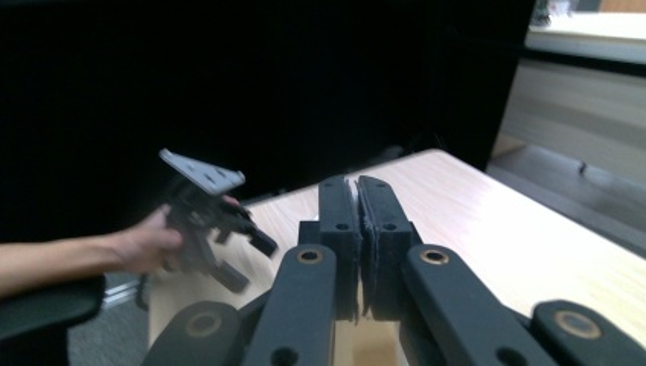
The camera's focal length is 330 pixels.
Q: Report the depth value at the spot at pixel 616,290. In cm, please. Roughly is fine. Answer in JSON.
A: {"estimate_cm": 39}
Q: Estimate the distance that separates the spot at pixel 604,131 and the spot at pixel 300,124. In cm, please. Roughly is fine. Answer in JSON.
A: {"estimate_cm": 122}
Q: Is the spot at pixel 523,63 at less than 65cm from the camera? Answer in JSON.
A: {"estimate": false}
